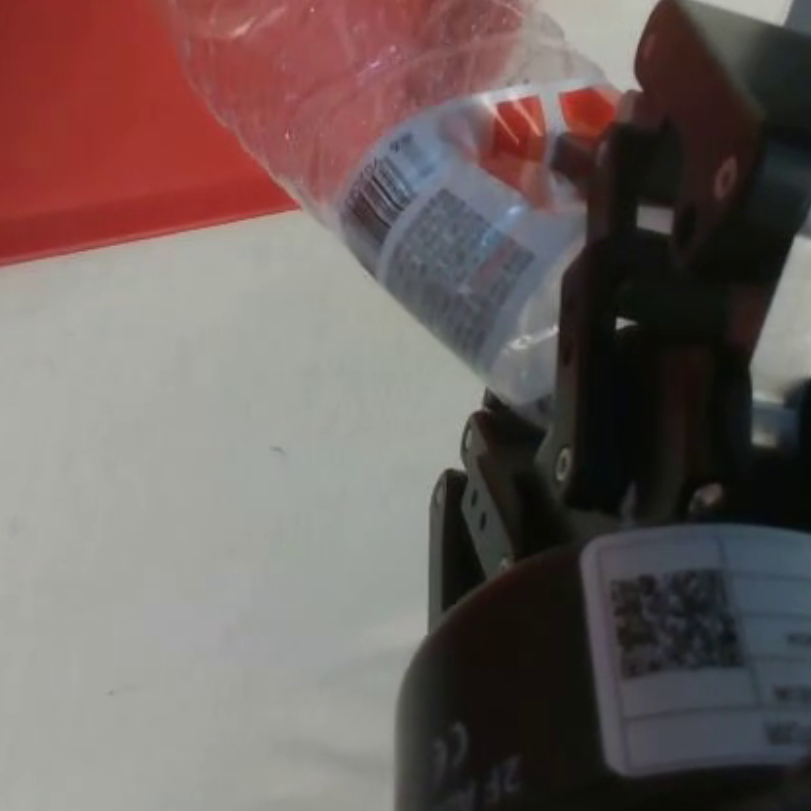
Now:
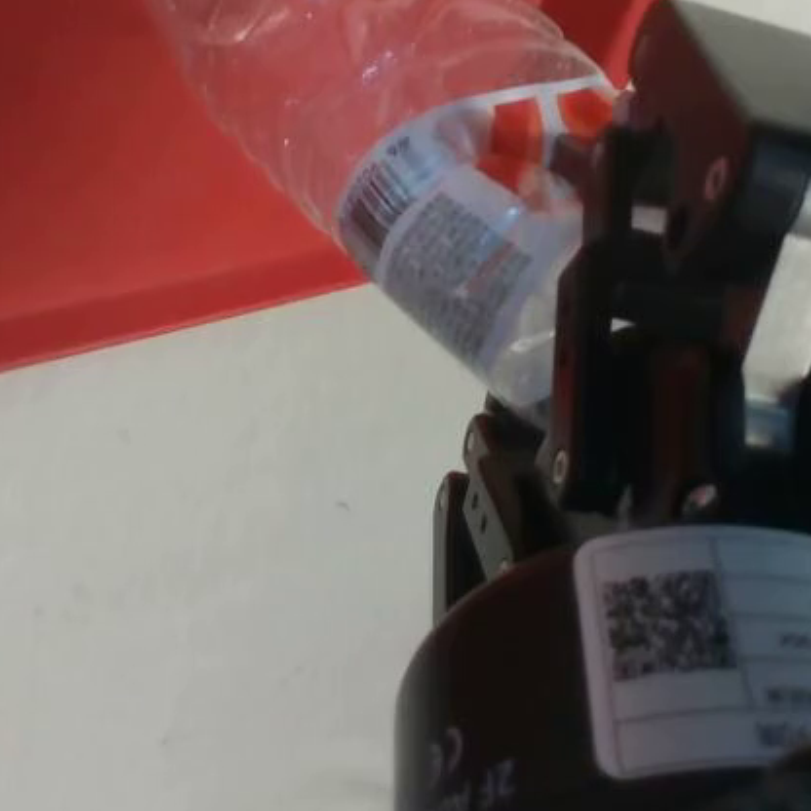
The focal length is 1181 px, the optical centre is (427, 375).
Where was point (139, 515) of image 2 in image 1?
[77, 438]
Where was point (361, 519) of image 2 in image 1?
[301, 465]
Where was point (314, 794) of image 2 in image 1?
[258, 759]
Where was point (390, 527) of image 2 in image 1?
[331, 476]
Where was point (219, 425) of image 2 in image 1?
[156, 350]
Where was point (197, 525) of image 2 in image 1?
[136, 454]
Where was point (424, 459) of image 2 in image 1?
[363, 406]
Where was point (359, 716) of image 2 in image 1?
[303, 678]
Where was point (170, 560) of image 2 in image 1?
[108, 489]
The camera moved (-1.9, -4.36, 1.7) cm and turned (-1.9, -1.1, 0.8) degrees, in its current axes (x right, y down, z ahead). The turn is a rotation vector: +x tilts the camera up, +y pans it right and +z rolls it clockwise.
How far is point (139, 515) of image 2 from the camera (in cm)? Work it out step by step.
Match in image 1: (77, 438)
Lens distortion: small
Without the rotation = (77, 438) rotated by (1.9, 1.1, -0.8) degrees = (103, 403)
Shift in y = 403 - 515 = -112 px
Pixels from centre = 403 - 375 = 28 px
Depth = (focal length × move down - pixels from centre × move ahead) / shift = (1181 × (-4.36) - 28 × 1.7) / (-112) = (-5149.16 - 47.6) / (-112) = -5196.76 / (-112) = 46.4 cm
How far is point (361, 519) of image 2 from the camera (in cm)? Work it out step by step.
Match in image 1: (301, 465)
Lens distortion: small
Without the rotation = (301, 465) rotated by (1.9, 1.1, -0.8) degrees = (325, 427)
Shift in y = 427 - 519 = -92 px
Pixels from centre = 427 - 375 = 52 px
Depth = (focal length × move down - pixels from centre × move ahead) / shift = (1181 × (-4.36) - 52 × 1.7) / (-92) = (-5149.16 - 88.4) / (-92) = -5237.56 / (-92) = 56.9 cm
